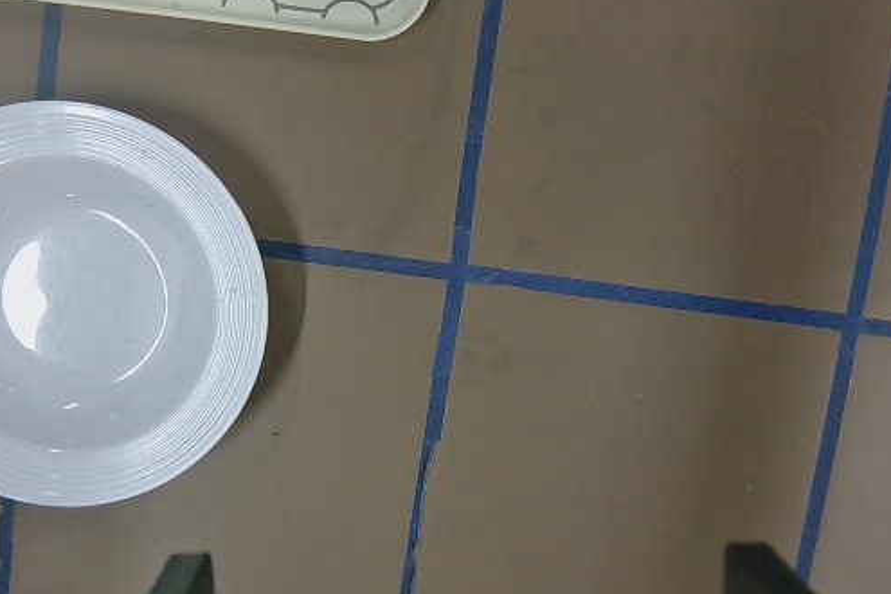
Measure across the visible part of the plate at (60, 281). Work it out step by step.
Real size ≈ 22.3 cm
Edges: (61, 101), (61, 504)
Apparent size = 504 - 101 = 403 px
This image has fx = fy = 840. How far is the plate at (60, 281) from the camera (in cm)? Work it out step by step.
Depth = focal length · real size / apparent size = 840 · 22.3 / 403 = 46.5 cm
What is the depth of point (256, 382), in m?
0.49
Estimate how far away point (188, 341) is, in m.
0.48
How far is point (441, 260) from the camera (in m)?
0.49
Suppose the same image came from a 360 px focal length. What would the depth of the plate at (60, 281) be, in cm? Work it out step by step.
Depth = focal length · real size / apparent size = 360 · 22.3 / 403 = 19.9 cm
